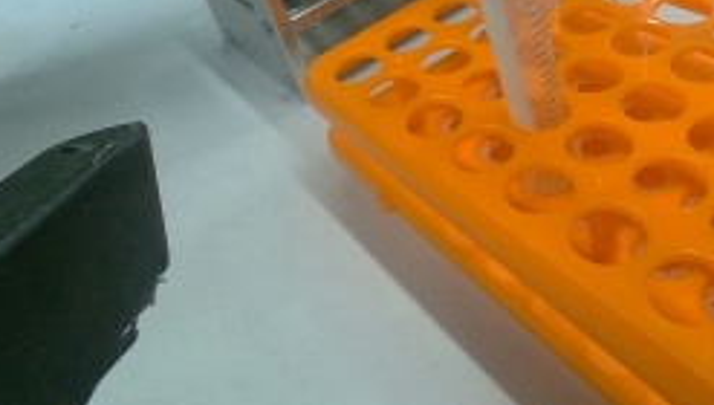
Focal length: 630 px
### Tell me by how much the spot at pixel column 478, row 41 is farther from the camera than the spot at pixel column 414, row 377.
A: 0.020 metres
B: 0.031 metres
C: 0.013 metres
B: 0.031 metres

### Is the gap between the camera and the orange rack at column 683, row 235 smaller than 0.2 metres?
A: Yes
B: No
A: Yes

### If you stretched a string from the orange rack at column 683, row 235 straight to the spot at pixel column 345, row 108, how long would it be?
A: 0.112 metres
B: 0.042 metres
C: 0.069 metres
A: 0.112 metres

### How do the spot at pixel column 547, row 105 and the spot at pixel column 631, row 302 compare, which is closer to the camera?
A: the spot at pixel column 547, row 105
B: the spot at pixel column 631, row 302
B: the spot at pixel column 631, row 302

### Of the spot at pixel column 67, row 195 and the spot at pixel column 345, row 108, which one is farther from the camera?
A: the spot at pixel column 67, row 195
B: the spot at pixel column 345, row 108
B: the spot at pixel column 345, row 108

